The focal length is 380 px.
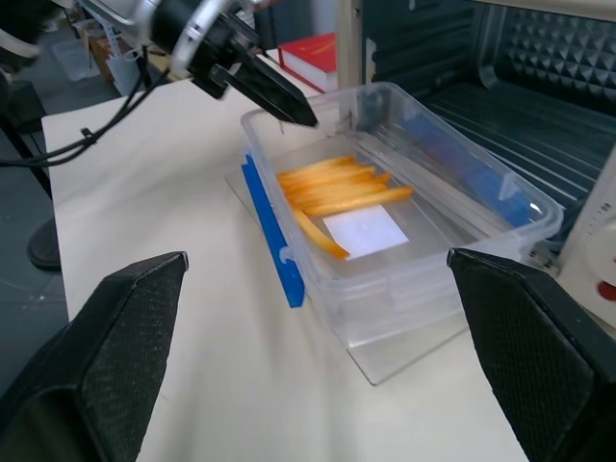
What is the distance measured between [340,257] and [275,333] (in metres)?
0.074

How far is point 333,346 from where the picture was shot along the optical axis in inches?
9.79

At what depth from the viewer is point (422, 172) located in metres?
0.332

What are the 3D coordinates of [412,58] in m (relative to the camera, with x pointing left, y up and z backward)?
(-0.116, 0.175, -0.388)

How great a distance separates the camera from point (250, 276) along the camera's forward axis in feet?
0.987

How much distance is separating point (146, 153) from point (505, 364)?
479 millimetres

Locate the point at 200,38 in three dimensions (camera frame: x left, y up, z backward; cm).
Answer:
(6.7, 12.8, -25.7)

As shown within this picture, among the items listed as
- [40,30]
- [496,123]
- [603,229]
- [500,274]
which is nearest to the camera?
[500,274]

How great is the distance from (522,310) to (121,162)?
1.583ft

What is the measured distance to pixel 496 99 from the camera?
0.413m

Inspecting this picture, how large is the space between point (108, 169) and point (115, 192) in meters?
0.053

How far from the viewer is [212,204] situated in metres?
0.382

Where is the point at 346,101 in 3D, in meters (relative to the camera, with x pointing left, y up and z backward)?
(-0.048, 0.128, -0.382)

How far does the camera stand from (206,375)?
0.243 m

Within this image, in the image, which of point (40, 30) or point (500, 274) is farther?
point (40, 30)

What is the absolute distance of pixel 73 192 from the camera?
1.392ft

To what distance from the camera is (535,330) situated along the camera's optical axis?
0.218ft

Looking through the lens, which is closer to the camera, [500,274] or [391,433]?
[500,274]

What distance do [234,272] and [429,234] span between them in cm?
16.1

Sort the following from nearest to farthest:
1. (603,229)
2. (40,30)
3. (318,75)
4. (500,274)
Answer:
(500,274)
(603,229)
(40,30)
(318,75)

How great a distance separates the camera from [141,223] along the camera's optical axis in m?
0.373

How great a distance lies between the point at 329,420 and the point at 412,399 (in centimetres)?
4.9

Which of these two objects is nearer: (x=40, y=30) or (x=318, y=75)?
(x=40, y=30)
